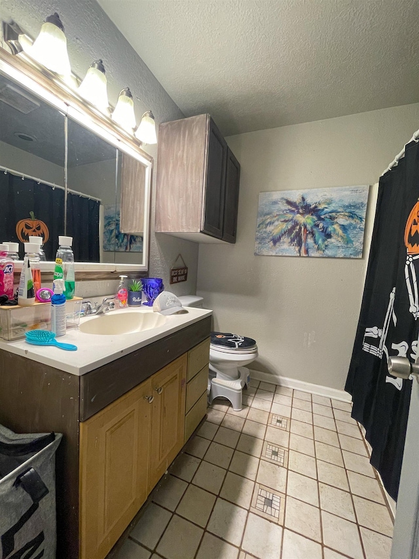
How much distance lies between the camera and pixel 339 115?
1708 mm

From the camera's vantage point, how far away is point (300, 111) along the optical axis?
1.69 meters

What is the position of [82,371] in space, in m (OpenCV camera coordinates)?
(-0.33, 0.24, 0.56)

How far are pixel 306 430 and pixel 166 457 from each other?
101 centimetres

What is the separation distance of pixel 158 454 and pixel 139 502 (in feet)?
0.51

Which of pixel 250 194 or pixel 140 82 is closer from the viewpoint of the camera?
pixel 140 82

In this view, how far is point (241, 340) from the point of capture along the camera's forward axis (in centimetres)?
176

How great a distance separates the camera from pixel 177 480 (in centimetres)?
108

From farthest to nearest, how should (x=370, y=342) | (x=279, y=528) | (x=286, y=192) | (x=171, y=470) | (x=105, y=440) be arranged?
(x=286, y=192)
(x=370, y=342)
(x=171, y=470)
(x=279, y=528)
(x=105, y=440)

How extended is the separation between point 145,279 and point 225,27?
146 centimetres

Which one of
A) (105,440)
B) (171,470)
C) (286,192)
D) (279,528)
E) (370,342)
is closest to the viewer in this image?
(105,440)

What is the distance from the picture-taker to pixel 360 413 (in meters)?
1.33

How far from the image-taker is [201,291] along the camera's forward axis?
2271mm

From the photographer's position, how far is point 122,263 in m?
1.35

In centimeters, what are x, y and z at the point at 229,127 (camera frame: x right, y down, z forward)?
(18, -137, 192)

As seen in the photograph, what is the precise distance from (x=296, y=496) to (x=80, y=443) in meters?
1.09

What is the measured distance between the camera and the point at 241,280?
2.10m

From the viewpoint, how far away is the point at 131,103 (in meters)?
1.13

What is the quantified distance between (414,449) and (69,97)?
171cm

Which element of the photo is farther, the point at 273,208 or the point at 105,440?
the point at 273,208

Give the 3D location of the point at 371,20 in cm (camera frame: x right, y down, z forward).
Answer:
(81, -129, 106)

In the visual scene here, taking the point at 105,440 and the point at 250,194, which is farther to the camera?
the point at 250,194

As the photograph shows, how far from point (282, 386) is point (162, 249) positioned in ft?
5.43
